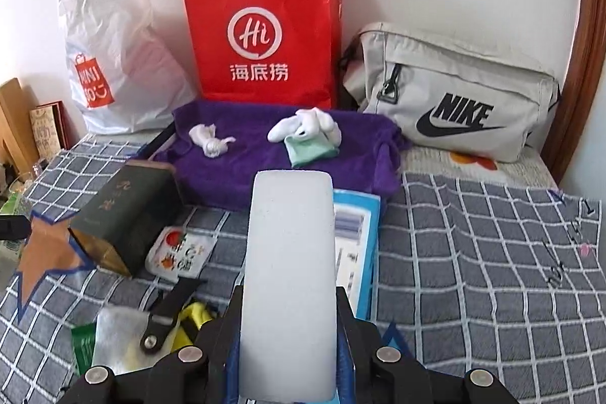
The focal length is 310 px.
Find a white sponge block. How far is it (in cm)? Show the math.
Location: (289, 279)
Endpoints: (244, 285), (335, 287)
Size in pixels = sqrt((335 - 244)**2 + (287 - 285)**2) = 91 px
Actual size ~ 3.0 cm
Depth = focal length * actual size / size in pixels = 310 * 3.0 / 91 = 10.2 cm
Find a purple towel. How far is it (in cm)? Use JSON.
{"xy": [363, 169], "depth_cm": 40.2}
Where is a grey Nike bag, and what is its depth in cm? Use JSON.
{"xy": [458, 96], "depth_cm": 37.8}
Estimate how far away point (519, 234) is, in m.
0.313
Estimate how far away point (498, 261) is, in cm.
28.6
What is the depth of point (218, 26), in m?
0.407
